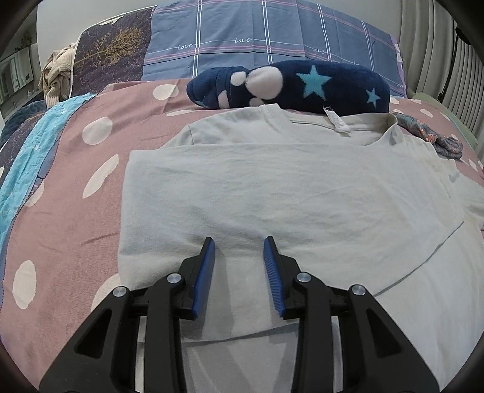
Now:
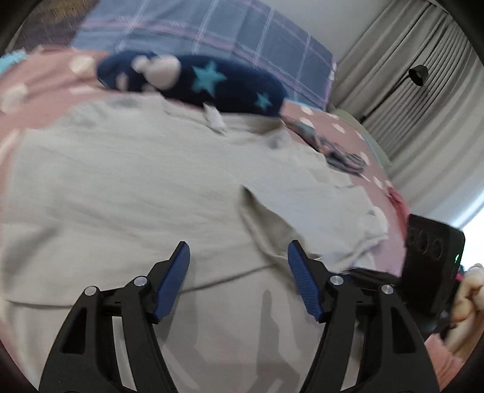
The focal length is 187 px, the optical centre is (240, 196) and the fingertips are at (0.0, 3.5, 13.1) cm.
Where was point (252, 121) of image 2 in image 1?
[369, 119]
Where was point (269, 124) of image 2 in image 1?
[384, 120]
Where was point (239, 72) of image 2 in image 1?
[341, 71]
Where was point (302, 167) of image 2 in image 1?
[420, 159]
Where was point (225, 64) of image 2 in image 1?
[325, 65]
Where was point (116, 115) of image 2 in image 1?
[239, 128]
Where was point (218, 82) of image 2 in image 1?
[324, 84]
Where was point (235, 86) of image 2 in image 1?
[341, 86]
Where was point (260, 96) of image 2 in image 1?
[370, 93]
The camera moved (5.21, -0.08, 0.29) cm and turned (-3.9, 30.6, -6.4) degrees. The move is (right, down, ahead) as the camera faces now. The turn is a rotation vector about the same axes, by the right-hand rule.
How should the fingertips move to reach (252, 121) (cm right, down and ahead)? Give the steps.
Match in image 1: (369, 119)
Lens distortion: too large to triangulate
Depth ≈ 26.8 cm
Right of the camera ≈ 1.9 cm
Down from the camera ≈ -11.5 cm
Offset = (right, down, depth) - fingertips = (1.9, -11.5, 26.8) - (0.0, 3.5, 13.1) = (1.9, -15.0, 13.7) cm
Between the fingers? no
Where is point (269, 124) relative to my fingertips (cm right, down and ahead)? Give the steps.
Match in image 1: (384, 120)
Lens distortion: too large to triangulate
Depth ≈ 27.4 cm
Right of the camera ≈ 4.6 cm
Down from the camera ≈ -11.3 cm
Offset = (right, down, depth) - fingertips = (4.6, -11.3, 27.4) - (0.0, 3.5, 13.1) = (4.6, -14.8, 14.3) cm
Between the fingers? no
